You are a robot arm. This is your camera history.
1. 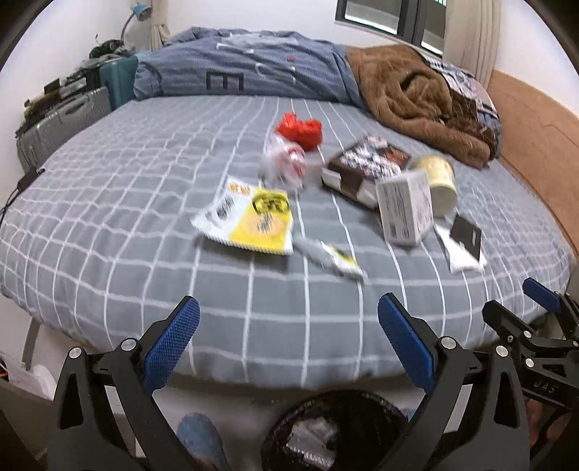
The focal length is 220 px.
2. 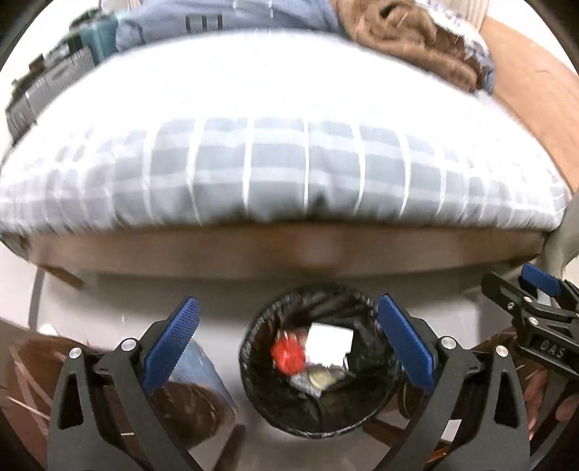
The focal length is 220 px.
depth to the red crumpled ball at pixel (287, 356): 400 millimeters
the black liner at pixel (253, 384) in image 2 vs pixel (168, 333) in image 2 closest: pixel (168, 333) in image 2
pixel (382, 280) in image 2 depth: 661 millimeters
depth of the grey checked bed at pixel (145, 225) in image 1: 212 millimeters
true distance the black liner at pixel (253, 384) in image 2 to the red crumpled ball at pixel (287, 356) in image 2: 112 millimeters
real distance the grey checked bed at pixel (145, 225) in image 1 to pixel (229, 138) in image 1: 247 millimeters
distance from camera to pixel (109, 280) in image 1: 166 millimeters
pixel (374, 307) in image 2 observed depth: 374 millimeters
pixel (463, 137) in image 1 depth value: 496 millimeters
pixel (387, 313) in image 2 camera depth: 99 millimeters
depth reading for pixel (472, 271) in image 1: 209 millimeters
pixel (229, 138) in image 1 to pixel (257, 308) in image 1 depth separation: 209 millimeters
